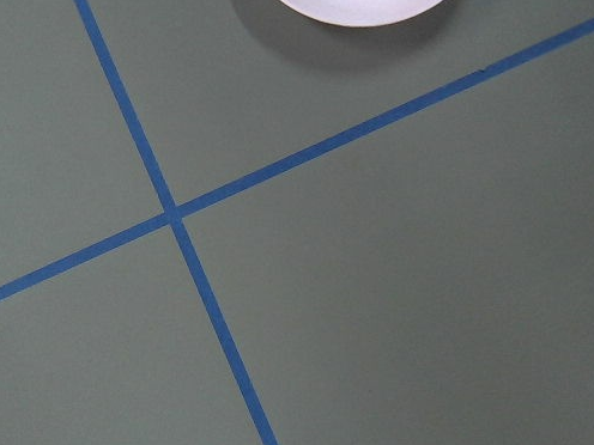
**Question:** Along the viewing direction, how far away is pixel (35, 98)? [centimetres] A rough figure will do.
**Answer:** 45 centimetres

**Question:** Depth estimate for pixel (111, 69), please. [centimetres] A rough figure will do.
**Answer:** 45 centimetres

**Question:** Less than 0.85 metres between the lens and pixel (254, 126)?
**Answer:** Yes

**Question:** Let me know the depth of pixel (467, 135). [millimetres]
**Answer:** 440 millimetres

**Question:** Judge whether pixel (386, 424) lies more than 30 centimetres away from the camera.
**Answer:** Yes

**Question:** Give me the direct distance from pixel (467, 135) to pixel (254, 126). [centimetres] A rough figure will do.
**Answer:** 17 centimetres

